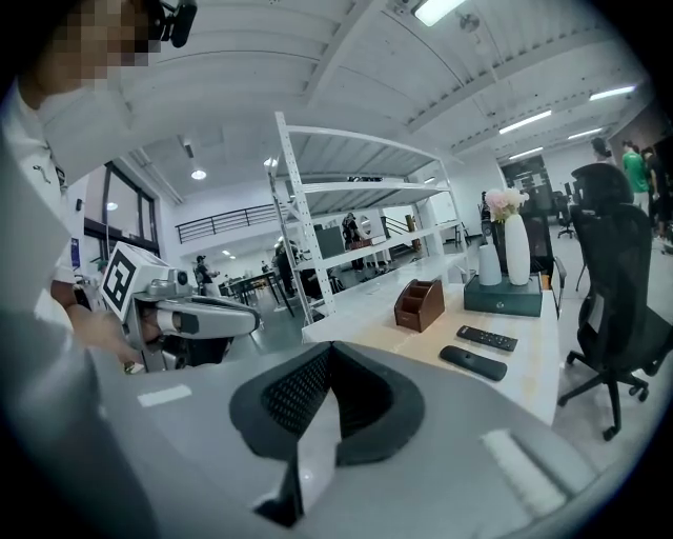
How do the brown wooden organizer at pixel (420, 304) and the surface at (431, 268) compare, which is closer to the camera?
It's the brown wooden organizer at pixel (420, 304).
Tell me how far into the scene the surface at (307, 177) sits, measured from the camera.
Estimated at 145cm.
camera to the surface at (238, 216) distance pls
About 561cm.
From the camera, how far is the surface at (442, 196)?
The depth is 434cm.
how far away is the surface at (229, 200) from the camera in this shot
542cm.
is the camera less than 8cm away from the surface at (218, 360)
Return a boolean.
False
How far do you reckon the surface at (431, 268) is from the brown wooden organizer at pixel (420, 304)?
Best guess: 128cm.
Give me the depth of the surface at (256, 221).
I'd say 592cm.
